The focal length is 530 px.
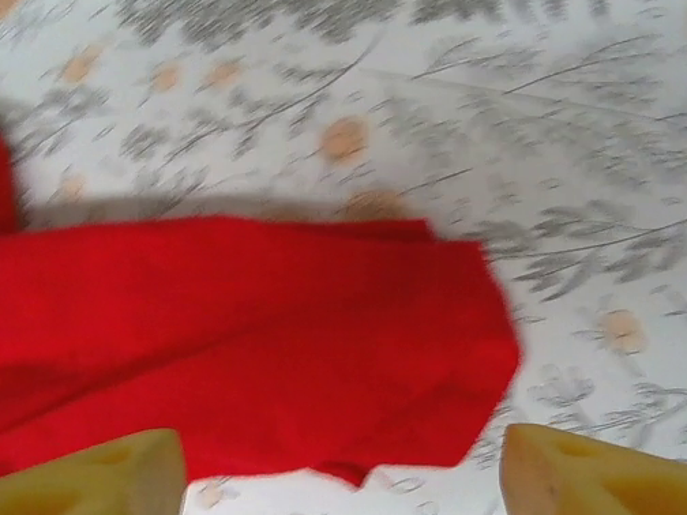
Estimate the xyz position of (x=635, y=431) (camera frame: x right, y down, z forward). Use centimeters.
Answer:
(10.9, 6.5, 19.8)

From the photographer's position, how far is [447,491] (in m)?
0.20

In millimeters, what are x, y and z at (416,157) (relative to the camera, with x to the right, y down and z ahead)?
(31, -43, 228)

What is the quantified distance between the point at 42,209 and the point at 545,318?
22.8 centimetres

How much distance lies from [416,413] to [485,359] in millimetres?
33

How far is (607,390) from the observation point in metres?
0.20

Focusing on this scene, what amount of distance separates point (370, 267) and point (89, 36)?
0.611ft

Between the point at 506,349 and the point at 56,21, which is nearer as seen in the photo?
the point at 506,349

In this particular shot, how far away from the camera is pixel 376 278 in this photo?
0.21 m

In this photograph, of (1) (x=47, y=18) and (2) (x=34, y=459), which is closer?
(2) (x=34, y=459)

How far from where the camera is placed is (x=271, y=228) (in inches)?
8.20

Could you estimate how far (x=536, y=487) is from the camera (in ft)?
0.27

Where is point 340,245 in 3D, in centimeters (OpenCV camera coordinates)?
(-0.1, -0.5, 20.7)

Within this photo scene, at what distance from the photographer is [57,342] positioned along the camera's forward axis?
0.20 meters

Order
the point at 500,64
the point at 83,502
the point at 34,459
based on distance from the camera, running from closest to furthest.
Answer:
the point at 83,502
the point at 34,459
the point at 500,64

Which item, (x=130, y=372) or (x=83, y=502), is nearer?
(x=83, y=502)

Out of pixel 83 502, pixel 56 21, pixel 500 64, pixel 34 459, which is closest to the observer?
pixel 83 502

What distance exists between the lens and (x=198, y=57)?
0.820ft

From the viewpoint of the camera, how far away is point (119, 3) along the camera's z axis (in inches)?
10.29

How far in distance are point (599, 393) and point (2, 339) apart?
0.748ft

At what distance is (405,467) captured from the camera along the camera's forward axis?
0.20 m

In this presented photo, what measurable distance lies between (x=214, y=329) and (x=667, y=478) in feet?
0.53

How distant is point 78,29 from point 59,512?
0.26 metres
